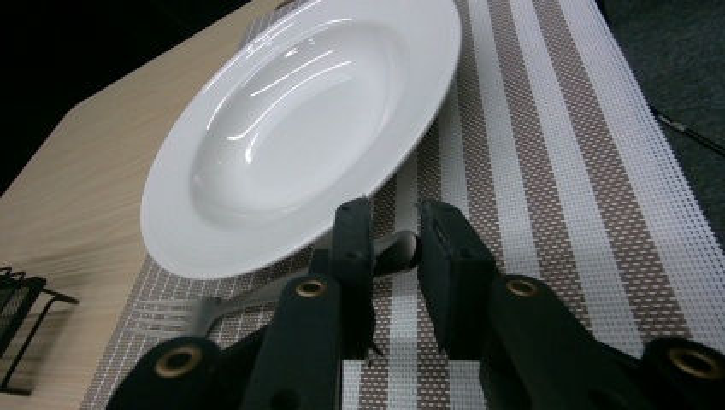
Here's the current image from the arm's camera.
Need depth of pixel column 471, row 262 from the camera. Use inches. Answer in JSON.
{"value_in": 2.9}
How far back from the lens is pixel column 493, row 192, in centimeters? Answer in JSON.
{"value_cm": 15.4}
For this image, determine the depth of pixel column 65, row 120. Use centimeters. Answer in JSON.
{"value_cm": 65.9}
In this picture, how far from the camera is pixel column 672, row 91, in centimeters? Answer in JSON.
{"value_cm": 75.3}
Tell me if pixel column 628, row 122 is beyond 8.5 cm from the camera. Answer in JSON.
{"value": true}
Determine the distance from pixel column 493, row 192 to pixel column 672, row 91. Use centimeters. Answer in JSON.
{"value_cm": 86.3}
